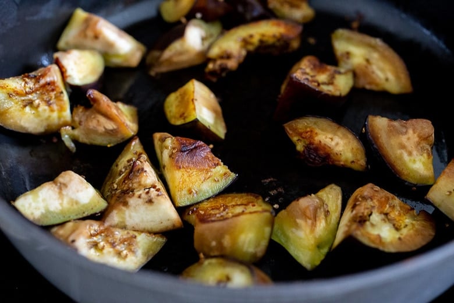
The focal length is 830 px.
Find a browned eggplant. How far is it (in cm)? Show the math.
Location: (110, 243)
Edges: (50, 231), (156, 252)
Span in pixels = sqrt((156 - 50)^2 + (252 - 231)^2) = 108 px
Physical span: about 4.0 cm
Depth = focal length * physical span / span in pixels = 830 * 4.0 / 108 = 30.7 cm
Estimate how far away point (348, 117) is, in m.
0.379
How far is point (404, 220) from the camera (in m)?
0.316
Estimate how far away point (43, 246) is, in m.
0.262
